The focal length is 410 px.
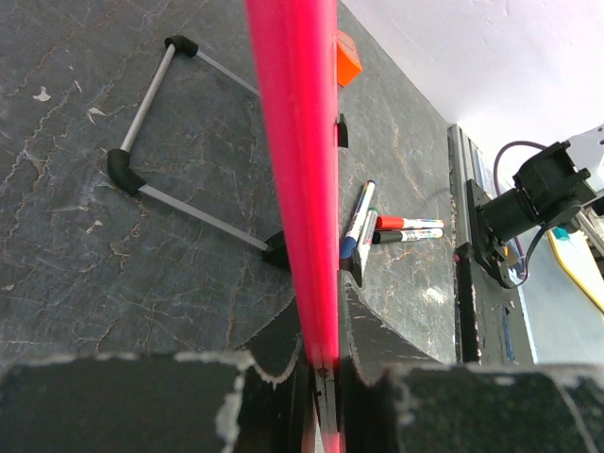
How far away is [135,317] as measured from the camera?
192mm

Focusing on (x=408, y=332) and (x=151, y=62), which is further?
(x=408, y=332)

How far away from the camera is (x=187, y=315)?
0.684 feet

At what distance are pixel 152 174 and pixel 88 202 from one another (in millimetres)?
42

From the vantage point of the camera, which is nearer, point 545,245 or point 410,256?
point 410,256

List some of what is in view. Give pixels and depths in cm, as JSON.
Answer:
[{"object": "desk", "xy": [40, 237], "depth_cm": 18.3}]

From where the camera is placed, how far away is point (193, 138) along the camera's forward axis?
27.7cm

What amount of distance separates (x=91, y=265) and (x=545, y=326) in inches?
23.36

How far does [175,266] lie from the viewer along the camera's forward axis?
219 millimetres

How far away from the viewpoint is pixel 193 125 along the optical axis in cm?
28.3

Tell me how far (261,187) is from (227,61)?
12.8cm

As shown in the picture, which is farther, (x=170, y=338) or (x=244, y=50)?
(x=244, y=50)

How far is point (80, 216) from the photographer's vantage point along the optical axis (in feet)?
0.655

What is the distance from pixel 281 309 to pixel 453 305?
22.9 centimetres

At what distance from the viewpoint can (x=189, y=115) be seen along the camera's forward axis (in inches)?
11.24

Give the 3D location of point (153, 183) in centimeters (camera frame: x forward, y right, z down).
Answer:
(23.6, -8.3, -2.4)

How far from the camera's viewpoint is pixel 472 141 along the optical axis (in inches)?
32.52

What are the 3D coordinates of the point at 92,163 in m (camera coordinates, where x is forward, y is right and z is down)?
(0.218, -0.107, -0.032)
